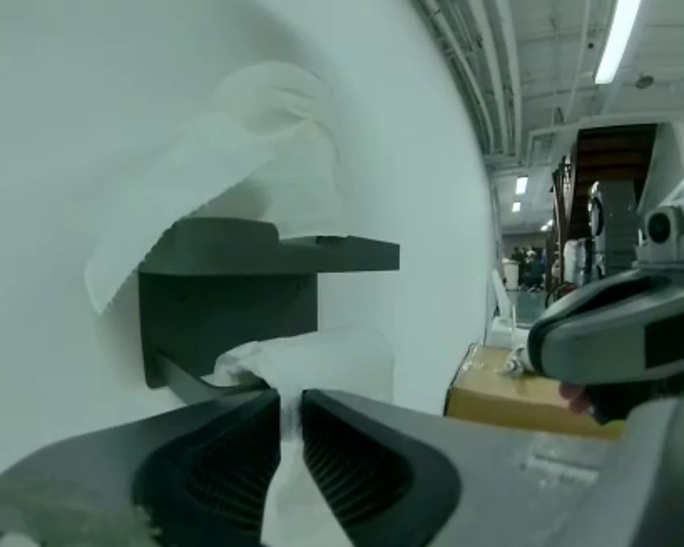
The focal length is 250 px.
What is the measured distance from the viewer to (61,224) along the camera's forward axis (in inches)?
3.21

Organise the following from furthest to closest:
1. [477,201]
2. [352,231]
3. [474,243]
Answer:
[477,201] → [474,243] → [352,231]

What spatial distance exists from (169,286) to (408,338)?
0.455m

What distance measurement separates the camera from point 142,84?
0.110 meters

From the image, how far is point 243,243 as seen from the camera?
8.5 cm

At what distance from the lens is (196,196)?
0.082 meters

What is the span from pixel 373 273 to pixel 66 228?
344 millimetres

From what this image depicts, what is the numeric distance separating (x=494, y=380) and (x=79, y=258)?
118.1cm

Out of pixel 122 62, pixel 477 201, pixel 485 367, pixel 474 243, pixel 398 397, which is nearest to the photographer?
pixel 122 62

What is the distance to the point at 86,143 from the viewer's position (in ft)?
0.286

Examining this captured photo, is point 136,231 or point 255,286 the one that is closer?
point 136,231

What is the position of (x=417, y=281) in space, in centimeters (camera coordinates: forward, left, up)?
(53.6, -15.7, -1.8)

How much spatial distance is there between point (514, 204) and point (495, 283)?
364.8 centimetres

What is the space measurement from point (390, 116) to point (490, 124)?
3.124m

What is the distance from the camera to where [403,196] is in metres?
0.482

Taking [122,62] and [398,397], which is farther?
[398,397]

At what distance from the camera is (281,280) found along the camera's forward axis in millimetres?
219

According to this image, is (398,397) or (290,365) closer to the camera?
(290,365)

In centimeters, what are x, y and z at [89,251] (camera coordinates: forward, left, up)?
(9.6, 13.9, 1.0)

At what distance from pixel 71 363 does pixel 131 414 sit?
0.052 meters

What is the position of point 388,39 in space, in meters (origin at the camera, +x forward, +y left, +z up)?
(0.527, -0.158, 0.609)

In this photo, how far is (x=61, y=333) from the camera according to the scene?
8.3 centimetres

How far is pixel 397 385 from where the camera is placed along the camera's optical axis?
468mm
